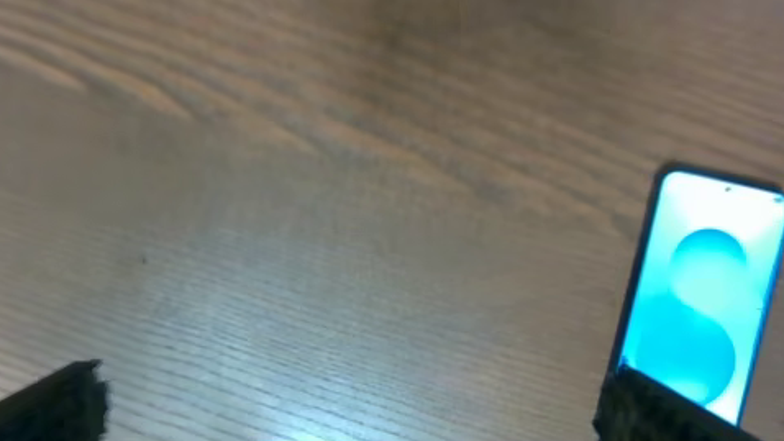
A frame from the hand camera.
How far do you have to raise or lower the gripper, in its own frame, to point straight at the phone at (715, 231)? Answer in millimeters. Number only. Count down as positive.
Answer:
+68
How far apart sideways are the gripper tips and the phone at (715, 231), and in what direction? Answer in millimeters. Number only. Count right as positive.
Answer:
+197
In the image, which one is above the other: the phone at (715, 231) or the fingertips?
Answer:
the phone at (715, 231)
